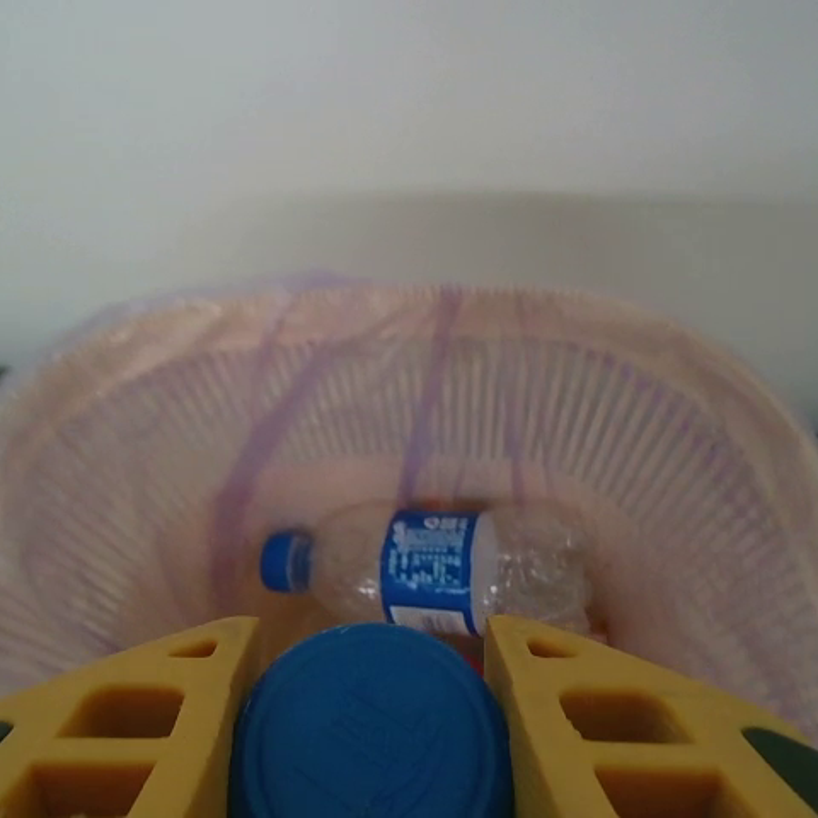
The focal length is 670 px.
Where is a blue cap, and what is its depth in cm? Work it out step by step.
Location: (285, 553)
Endpoints: (283, 592), (288, 531)
Span in pixels = √((288 − 283)² + (592 − 531)²) = 61 px
Physical span ≈ 3.1 cm
Distance from the camera = focal length × physical span ÷ span in pixels = 670 × 3.1 ÷ 61 = 34.0 cm
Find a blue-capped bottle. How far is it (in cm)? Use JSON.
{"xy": [437, 571], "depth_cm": 29.2}
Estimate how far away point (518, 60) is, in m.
0.333
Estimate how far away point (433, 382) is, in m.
0.249
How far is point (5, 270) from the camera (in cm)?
55.6
